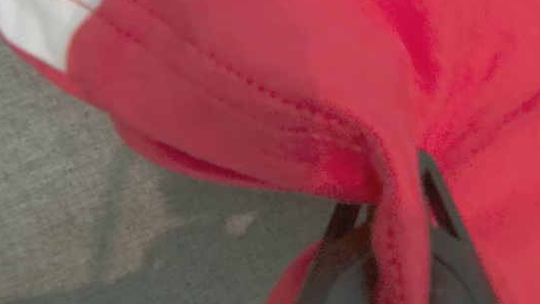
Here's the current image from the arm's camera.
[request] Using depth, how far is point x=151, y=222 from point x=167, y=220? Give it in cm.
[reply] 0.4 cm
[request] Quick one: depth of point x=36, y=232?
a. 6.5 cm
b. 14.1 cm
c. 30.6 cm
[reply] b
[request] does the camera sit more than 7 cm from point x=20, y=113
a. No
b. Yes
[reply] b
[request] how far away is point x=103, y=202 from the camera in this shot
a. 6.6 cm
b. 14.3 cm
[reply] b
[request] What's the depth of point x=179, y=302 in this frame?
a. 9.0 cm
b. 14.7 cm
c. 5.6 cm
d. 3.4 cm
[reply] b
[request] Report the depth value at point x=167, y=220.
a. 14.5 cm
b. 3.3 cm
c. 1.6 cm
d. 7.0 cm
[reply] a
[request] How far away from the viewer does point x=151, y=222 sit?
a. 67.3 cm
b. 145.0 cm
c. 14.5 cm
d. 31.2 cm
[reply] c
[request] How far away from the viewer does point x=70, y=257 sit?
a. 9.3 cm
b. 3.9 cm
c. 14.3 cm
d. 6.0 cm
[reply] c
